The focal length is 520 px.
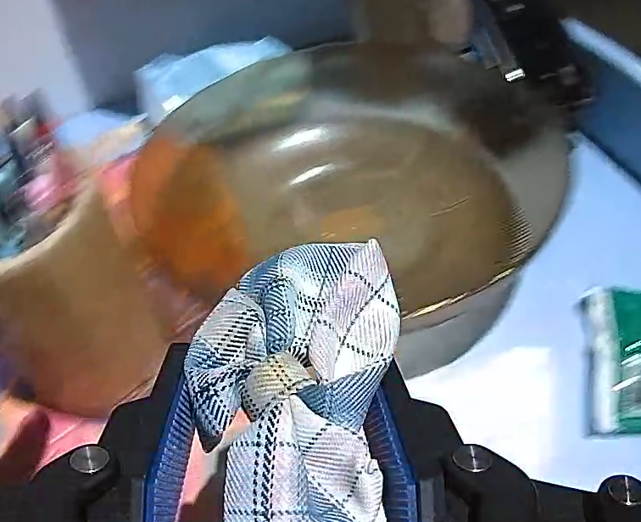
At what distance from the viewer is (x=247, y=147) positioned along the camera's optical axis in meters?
0.415

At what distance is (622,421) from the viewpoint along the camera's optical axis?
22.6 centimetres

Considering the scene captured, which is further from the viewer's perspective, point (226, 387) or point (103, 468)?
point (226, 387)

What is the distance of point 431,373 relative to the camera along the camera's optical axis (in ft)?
0.861

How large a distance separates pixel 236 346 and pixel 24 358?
0.575 ft

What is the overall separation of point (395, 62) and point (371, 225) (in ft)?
0.484

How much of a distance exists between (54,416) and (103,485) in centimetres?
23.5

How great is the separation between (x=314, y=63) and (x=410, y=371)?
10.62 inches

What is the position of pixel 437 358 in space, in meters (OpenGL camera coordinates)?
(0.063, -0.053, -0.275)

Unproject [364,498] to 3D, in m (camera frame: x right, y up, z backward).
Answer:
(0.008, -0.040, -0.082)

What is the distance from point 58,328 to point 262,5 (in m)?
0.444

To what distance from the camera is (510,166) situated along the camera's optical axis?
0.356 metres

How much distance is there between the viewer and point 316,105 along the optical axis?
43.8 cm

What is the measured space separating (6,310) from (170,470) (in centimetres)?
15.8

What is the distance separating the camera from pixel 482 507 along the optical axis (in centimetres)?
6.8

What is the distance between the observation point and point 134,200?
0.969 feet

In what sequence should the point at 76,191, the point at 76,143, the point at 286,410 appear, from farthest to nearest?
1. the point at 76,143
2. the point at 76,191
3. the point at 286,410

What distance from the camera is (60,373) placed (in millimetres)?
230

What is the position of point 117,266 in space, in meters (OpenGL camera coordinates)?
(-0.093, -0.004, -0.228)

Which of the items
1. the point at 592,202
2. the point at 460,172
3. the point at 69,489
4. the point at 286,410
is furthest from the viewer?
the point at 460,172

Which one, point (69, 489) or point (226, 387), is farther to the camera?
point (226, 387)

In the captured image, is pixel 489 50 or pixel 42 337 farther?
pixel 489 50

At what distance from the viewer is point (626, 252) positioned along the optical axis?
30.7 centimetres
